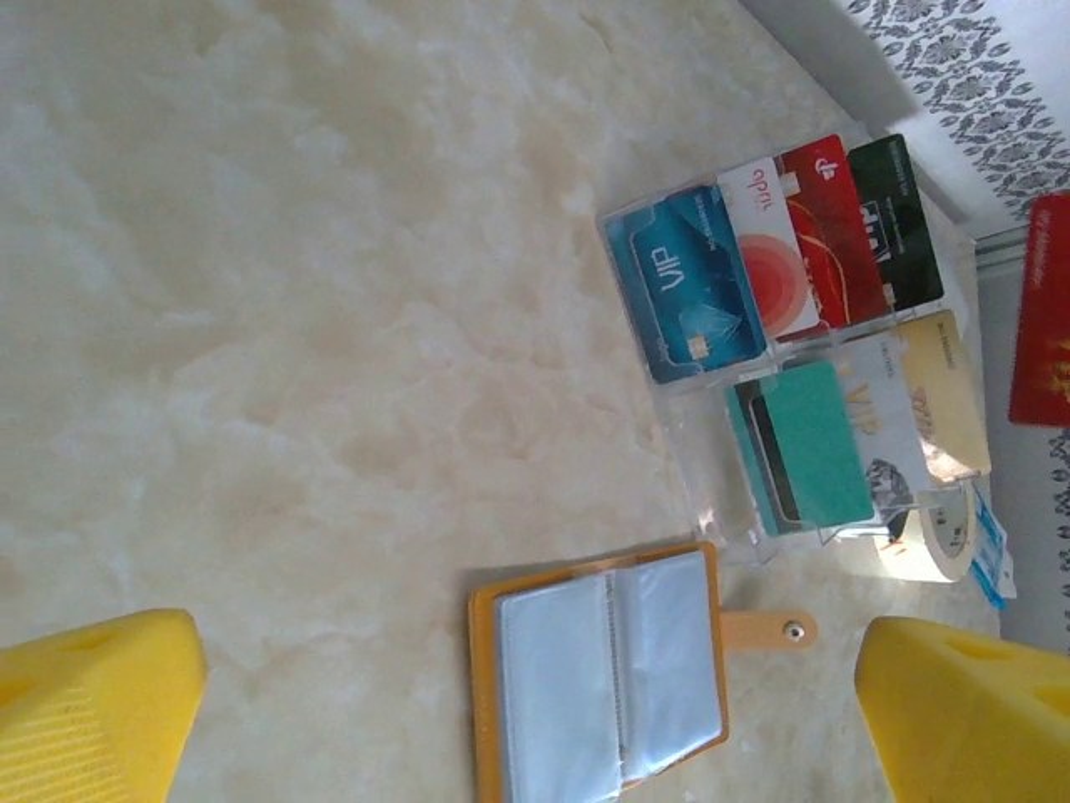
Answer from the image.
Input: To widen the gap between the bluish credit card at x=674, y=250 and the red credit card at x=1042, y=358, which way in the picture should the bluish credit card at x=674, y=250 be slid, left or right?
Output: Left
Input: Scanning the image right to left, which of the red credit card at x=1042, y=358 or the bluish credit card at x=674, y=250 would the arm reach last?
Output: The bluish credit card
